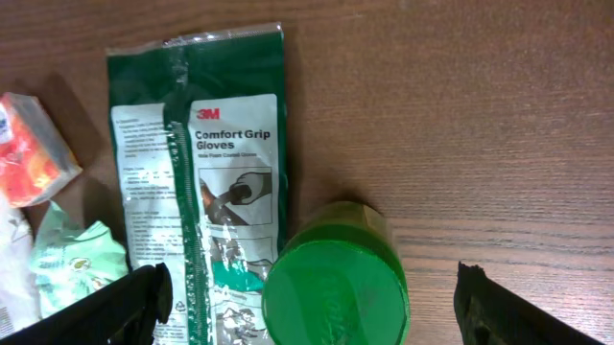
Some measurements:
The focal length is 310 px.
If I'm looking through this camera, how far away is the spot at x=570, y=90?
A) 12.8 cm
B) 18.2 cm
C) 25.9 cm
B

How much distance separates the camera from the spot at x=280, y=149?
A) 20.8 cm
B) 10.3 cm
A

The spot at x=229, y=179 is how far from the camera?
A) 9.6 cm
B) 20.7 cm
B

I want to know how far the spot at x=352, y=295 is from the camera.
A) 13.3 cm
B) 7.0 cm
A

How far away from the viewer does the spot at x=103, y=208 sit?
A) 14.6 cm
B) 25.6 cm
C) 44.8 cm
B

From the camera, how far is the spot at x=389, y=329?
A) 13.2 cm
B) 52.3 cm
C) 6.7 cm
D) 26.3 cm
A

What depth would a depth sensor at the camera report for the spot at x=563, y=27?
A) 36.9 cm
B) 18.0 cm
B

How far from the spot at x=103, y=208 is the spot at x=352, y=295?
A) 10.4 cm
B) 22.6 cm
B

